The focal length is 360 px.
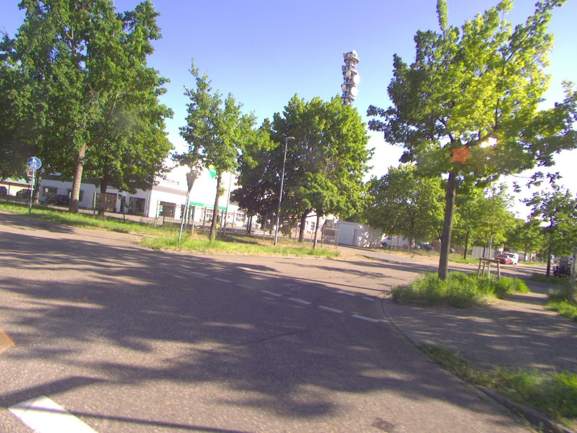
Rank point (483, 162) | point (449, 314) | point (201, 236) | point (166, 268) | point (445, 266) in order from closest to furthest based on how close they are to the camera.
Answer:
point (449, 314), point (166, 268), point (483, 162), point (445, 266), point (201, 236)

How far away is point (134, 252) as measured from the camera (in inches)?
488

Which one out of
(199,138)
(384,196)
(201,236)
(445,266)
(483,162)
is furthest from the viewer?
(384,196)

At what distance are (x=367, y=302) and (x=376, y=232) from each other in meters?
36.1

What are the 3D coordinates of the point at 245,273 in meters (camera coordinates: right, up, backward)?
(-1.26, -1.62, -10.38)

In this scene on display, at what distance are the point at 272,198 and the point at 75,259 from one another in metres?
18.5

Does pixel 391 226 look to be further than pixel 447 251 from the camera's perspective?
Yes

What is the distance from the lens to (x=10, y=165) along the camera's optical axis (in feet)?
96.9

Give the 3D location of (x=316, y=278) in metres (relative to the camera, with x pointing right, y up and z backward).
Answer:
(0.90, -1.95, -11.56)

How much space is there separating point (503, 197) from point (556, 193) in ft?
50.0

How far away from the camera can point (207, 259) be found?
1282 cm

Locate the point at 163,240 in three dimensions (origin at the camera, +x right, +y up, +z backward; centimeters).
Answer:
(-556, -103, -1562)

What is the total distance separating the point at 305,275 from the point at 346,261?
1042 cm

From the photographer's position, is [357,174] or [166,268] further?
[357,174]

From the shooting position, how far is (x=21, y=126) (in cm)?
2055

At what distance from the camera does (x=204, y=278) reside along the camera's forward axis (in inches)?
333

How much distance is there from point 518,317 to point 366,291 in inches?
144

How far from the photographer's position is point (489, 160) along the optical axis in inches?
359

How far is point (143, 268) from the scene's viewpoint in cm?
871

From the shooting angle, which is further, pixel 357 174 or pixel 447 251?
pixel 357 174

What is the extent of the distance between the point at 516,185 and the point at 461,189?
99.3 inches

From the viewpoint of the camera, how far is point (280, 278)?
34.2ft

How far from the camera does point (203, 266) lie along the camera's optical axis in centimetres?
1044
